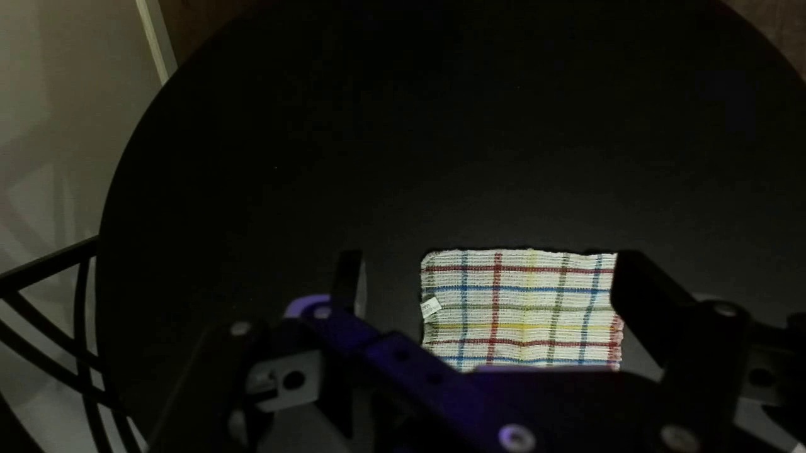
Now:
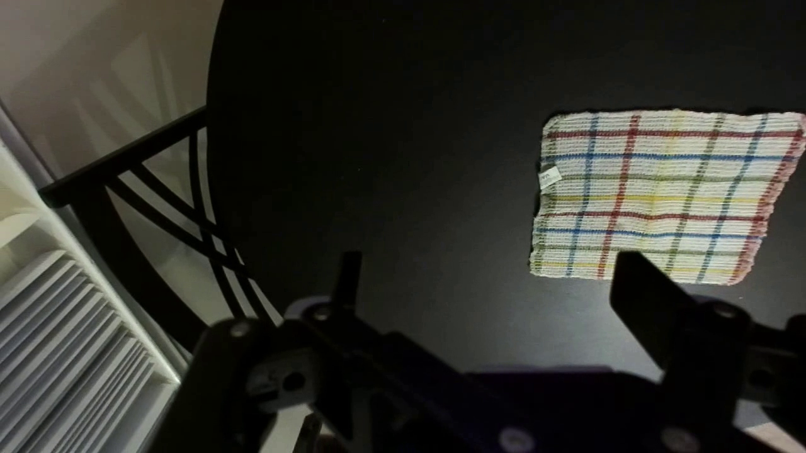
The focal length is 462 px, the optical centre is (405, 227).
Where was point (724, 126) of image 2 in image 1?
[570, 264]
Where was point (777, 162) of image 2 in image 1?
hidden
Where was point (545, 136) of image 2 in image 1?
[423, 269]
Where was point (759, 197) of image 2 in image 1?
[609, 324]
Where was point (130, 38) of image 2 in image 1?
[33, 167]
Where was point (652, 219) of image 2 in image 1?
[524, 345]
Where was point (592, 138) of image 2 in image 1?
[464, 272]
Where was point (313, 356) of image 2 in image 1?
on the gripper
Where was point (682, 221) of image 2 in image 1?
[551, 347]
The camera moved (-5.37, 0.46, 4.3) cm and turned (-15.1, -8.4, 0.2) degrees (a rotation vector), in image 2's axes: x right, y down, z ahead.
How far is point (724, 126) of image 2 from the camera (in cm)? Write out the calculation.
Same point in image 1: (570, 264)
Lens distortion: small
Without the rotation = (570, 264) rotated by (15.1, 8.4, -0.2) degrees = (655, 139)
Disparity in x = 655 - 724 = -69 px
Pixels from centre = 655 - 405 = 250 px
Depth = (focal length * move right - pixels from centre * move ahead) / disparity = (462 * (-5.37) - 250 * 4.3) / (-69) = (-2480.94 - 1075) / (-69) = -3555.94 / (-69) = 51.5 cm
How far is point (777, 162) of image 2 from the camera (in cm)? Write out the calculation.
Same point in image 1: hidden, so can't triangulate
Depth ~ 52.7 cm
